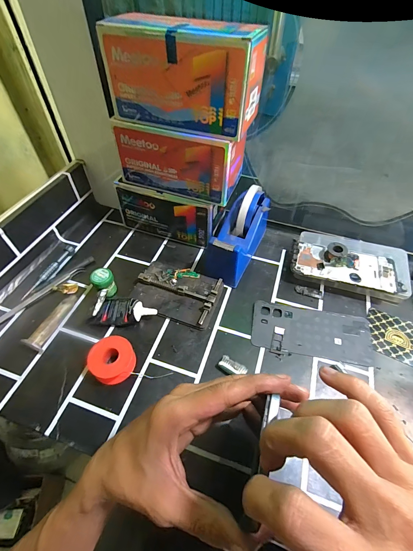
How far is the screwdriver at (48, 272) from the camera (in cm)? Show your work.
Edges: (69, 245), (23, 300)
Physical size across the view ≈ 11.8 cm
Size in the image = √((69 − 23)² + (300 − 245)²) = 72 px
Focal length ≈ 270 px
Distance from the camera = focal length × physical size / size in the image = 270 × 11.8 / 72 = 44.2 cm
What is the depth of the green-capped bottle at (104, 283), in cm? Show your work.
Edges: (91, 272), (116, 293)
Physical size across the view ≈ 4.9 cm
Size in the image = √((116 − 91)² + (293 − 272)²) = 33 px
Distance from the camera = focal length × physical size / size in the image = 270 × 4.9 / 33 = 40.1 cm
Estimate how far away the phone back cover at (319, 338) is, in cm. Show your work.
Edges: (252, 324), (372, 343)
Physical size across the view ≈ 17.4 cm
Size in the image = √((372 − 252)² + (343 − 324)²) = 121 px
Distance from the camera = focal length × physical size / size in the image = 270 × 17.4 / 121 = 38.8 cm
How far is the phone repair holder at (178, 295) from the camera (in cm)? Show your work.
Edges: (137, 277), (216, 306)
Physical size across the view ≈ 13.1 cm
Size in the image = √((216 − 137)² + (306 − 277)²) = 84 px
Distance from the camera = focal length × physical size / size in the image = 270 × 13.1 / 84 = 42.1 cm
